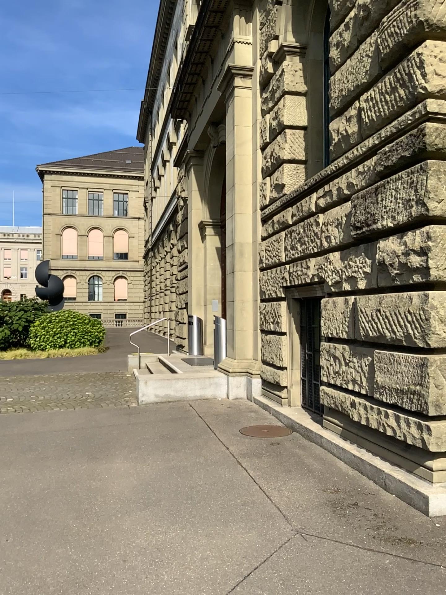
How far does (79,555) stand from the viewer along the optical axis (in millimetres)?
3051

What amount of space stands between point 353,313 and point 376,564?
2.42 metres

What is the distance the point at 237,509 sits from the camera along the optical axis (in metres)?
3.73

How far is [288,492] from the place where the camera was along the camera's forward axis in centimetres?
400

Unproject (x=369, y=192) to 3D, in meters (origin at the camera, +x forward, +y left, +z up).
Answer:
(4.68, -1.39, 0.92)

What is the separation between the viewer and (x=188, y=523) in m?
3.51

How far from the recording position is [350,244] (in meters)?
5.00

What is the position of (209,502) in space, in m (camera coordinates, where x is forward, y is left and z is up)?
(3.84, 0.10, -1.63)

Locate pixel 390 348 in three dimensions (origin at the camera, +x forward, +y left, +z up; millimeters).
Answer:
(4266, -1444, -494)

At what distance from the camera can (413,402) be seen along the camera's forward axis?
397 centimetres

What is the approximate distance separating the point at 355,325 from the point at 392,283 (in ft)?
2.33

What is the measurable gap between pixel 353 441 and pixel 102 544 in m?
2.66

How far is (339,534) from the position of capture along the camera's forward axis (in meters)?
3.35

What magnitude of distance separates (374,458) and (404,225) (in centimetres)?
206

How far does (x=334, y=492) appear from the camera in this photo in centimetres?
399

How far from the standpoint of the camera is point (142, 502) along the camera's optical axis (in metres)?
3.81
